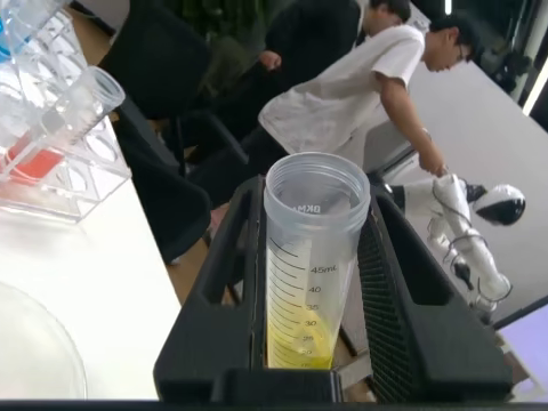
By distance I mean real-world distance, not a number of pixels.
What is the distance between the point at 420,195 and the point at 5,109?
5.575 ft

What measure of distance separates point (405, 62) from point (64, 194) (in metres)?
1.213

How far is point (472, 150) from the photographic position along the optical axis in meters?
2.756

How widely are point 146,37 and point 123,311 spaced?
72.8 cm

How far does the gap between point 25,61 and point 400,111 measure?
3.712ft

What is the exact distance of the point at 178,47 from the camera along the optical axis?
0.987 meters

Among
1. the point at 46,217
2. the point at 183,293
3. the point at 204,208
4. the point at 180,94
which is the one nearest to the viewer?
the point at 46,217

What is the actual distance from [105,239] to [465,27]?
1569 mm

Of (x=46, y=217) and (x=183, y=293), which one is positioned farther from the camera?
(x=183, y=293)

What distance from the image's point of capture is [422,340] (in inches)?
2.88

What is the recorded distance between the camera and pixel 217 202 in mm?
1599

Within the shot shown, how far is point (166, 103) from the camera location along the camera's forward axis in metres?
1.115

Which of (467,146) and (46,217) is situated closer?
(46,217)

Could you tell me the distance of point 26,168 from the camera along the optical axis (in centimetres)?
27.9

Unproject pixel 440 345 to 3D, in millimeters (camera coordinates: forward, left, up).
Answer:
(72, -33, -28)

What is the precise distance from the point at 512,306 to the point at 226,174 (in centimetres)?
225.2

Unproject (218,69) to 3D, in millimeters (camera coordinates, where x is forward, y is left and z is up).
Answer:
(2558, 377, 935)

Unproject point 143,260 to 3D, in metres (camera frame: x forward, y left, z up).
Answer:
(0.376, 0.132, -0.056)

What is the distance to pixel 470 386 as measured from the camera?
0.224 feet

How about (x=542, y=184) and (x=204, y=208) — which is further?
(x=542, y=184)

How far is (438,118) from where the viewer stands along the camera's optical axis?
9.450ft

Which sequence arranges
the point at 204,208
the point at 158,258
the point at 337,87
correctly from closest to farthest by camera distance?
the point at 158,258 < the point at 204,208 < the point at 337,87

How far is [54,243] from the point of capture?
0.975 ft
